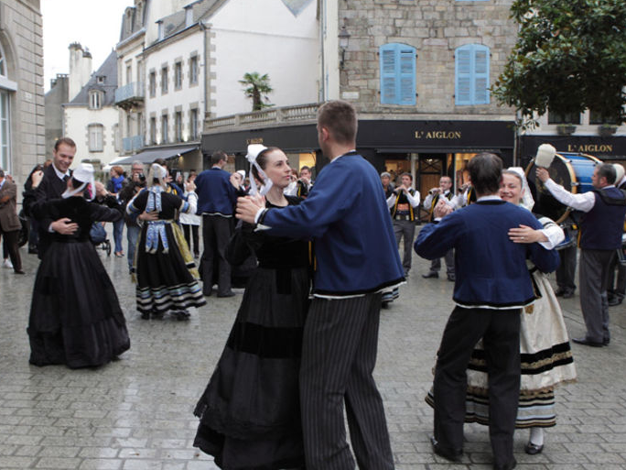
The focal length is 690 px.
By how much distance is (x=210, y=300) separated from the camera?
9.82 meters

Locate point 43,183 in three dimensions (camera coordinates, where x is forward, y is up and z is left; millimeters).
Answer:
(6197, 464, 2442)

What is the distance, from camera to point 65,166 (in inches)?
244

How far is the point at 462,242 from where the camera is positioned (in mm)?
4177

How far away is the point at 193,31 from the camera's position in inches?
1385

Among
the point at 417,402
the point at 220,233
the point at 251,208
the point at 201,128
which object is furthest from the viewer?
the point at 201,128

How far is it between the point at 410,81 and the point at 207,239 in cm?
1678

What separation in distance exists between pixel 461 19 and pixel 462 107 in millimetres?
3106

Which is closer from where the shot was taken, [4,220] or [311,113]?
[4,220]

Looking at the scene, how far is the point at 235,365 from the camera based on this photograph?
3.73m

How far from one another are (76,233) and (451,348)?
11.5 feet

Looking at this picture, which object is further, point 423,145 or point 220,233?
point 423,145

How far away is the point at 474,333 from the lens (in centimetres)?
410

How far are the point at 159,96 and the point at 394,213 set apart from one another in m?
31.7

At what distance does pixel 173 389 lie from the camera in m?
5.52

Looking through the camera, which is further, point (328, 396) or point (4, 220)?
point (4, 220)

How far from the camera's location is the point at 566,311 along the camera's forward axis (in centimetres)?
951

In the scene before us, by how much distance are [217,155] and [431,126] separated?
16531 millimetres

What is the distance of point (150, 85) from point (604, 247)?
38.3 meters

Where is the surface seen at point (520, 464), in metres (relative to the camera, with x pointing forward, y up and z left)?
(4.29, -1.39, -1.25)

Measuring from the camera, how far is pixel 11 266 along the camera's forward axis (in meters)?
12.6

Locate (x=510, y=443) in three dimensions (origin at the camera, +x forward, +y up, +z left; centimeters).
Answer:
(412, -121, -115)

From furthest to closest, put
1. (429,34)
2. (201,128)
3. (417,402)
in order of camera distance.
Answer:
(201,128) → (429,34) → (417,402)
